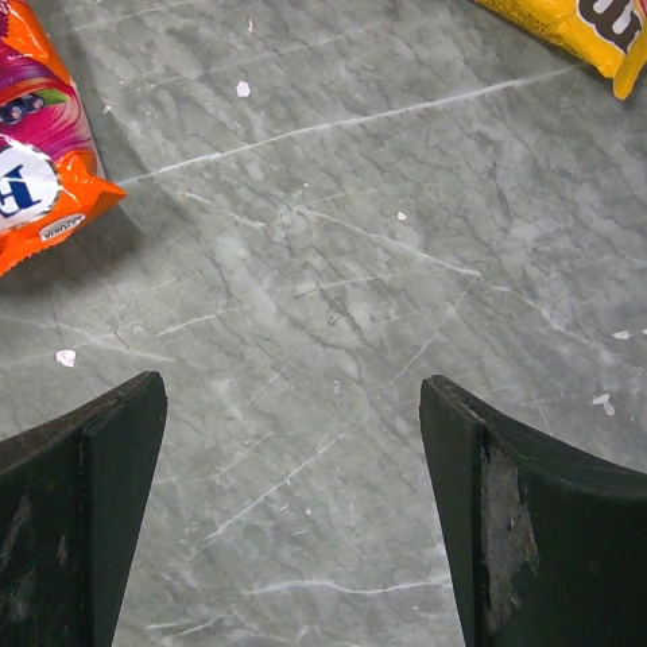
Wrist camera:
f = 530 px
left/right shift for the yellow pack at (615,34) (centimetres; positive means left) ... -12.6
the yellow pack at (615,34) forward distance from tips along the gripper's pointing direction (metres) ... 0.144
